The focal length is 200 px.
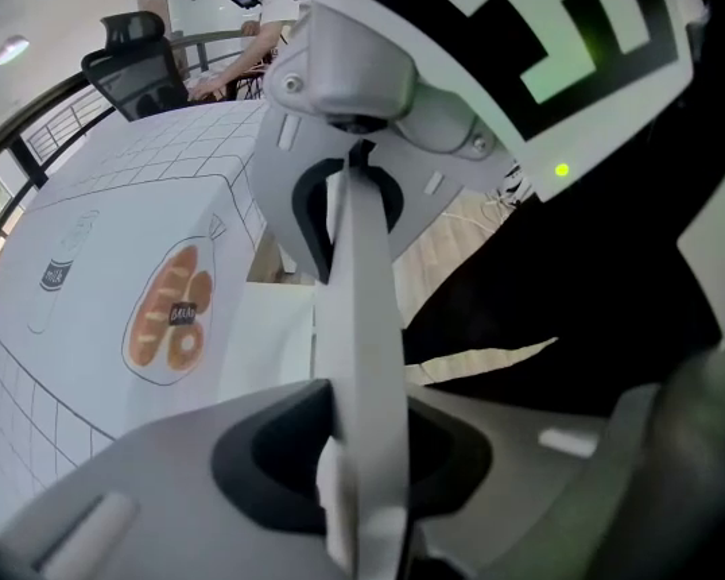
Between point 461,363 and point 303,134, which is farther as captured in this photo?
point 461,363

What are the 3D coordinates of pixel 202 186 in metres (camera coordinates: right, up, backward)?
(-0.195, 0.126, -0.189)

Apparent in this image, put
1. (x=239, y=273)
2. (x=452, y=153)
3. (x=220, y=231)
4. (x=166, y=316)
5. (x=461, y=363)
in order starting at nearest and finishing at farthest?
(x=452, y=153), (x=166, y=316), (x=220, y=231), (x=239, y=273), (x=461, y=363)

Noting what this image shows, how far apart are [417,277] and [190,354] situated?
1.064 m

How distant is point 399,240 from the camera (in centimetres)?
11.4

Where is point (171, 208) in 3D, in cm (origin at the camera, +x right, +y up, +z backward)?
(-21.8, 9.2, -16.6)

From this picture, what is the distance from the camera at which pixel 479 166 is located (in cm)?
7.0

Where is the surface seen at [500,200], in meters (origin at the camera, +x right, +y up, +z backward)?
(1.360, 0.849, -1.692)

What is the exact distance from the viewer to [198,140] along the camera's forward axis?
0.230 m

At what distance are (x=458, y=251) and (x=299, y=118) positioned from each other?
4.516 feet

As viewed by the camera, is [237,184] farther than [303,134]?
Yes

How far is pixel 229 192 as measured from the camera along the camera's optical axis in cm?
22.1

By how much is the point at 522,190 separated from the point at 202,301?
2.318 meters

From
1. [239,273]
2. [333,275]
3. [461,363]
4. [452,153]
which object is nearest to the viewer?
[452,153]

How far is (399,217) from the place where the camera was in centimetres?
10.1

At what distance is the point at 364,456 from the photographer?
0.188 feet

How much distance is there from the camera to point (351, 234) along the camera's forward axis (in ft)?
0.325

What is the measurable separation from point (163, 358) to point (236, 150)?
0.294m

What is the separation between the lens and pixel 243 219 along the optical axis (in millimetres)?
278

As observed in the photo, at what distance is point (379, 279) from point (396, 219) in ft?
0.116

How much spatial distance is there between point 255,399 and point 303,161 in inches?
3.91

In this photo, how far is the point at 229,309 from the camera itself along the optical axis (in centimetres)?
27.3

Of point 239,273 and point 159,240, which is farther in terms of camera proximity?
point 239,273
